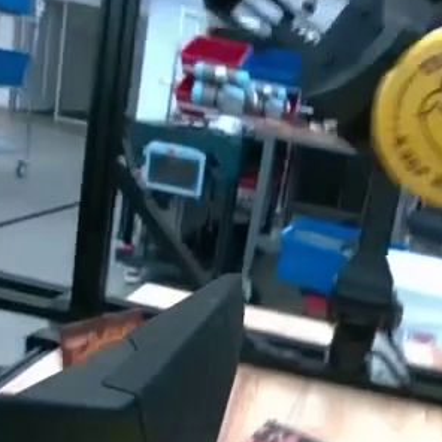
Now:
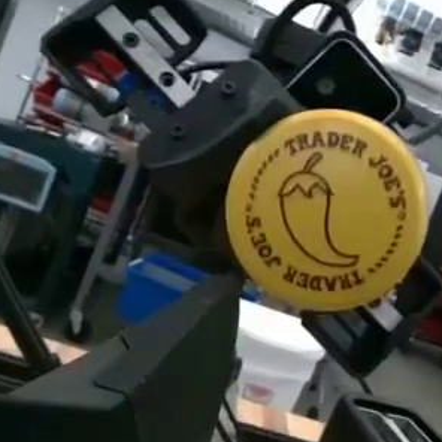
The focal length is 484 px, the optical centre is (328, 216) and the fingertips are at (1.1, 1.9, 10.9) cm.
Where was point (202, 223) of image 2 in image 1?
[360, 137]
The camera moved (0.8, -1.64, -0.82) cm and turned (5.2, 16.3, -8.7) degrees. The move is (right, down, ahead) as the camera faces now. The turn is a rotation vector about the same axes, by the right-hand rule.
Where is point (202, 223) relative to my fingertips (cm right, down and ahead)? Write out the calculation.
In image 1: (360, 137)
Lens distortion: small
Corrected for the turn = (360, 137) rotated by (-5.2, -16.3, 8.7) degrees = (230, 176)
Disparity in y = 176 − 223 = -47 px
Pixels from centre = 176 − 216 = -40 px
Depth = (focal length × move down − pixels from centre × move ahead) ÷ disparity = (484 × (-1.64) − (-40) × (-0.82)) ÷ (-47) = (-793.76 − 32.8) ÷ (-47) = -826.56 ÷ (-47) = 17.6 cm
Right of the camera = (x − centre x) × depth ÷ focal length = (202 − 328) × 17.6 ÷ 484 = -4.6 cm
Down from the camera = (y − centre y) × depth ÷ focal length = (223 − 216) × 17.6 ÷ 484 = 0.3 cm
Offset = (right, down, depth) − fingertips = (-4.6, 0.3, 17.6) − (1.1, 1.9, 10.9) = (-5.7, -1.6, 6.7) cm
Between the fingers? no
